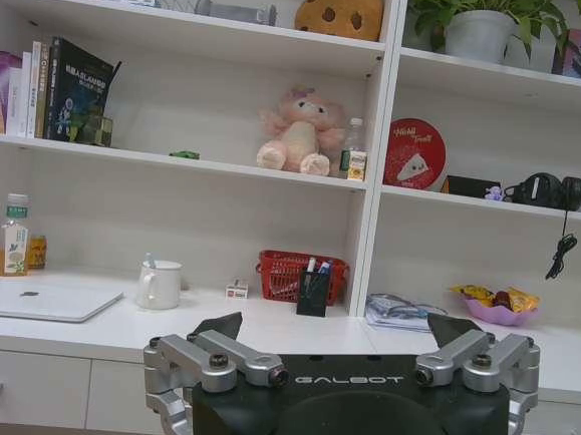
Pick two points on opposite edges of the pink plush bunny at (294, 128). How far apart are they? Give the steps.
Real size ~ 22.5 cm
Endpoints: (263, 124), (344, 135)
Apparent size = sqrt((344 - 263)**2 + (135 - 124)**2) = 82 px
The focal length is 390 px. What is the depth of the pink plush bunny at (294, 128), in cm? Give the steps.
Depth = focal length * real size / apparent size = 390 * 22.5 / 82 = 107.0 cm
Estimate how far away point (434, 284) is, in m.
1.272
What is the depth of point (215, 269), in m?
1.219
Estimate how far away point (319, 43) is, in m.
0.967
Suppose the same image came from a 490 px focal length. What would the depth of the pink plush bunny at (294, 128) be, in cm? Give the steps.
Depth = focal length * real size / apparent size = 490 * 22.5 / 82 = 134.5 cm
